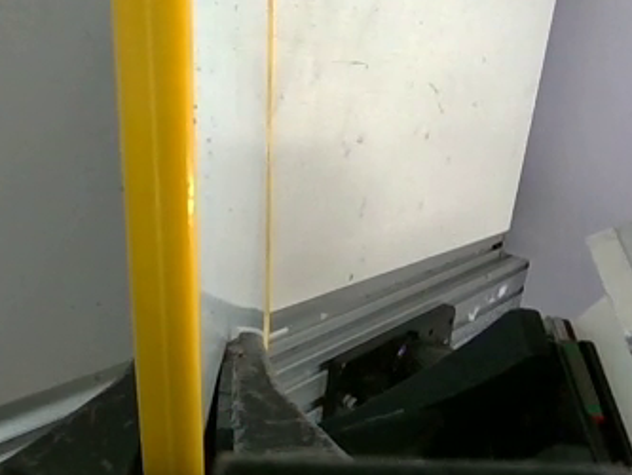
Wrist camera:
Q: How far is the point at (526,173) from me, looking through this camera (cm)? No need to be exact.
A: 84 centimetres
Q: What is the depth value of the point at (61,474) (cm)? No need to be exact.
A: 7 centimetres
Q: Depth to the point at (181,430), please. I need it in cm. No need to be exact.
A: 7 centimetres
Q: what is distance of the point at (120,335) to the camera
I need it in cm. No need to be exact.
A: 36 centimetres
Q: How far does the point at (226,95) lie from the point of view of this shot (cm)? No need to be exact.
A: 38 centimetres
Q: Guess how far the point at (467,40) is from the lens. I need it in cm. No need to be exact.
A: 60 centimetres
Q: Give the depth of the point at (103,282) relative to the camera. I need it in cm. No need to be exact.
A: 34 centimetres
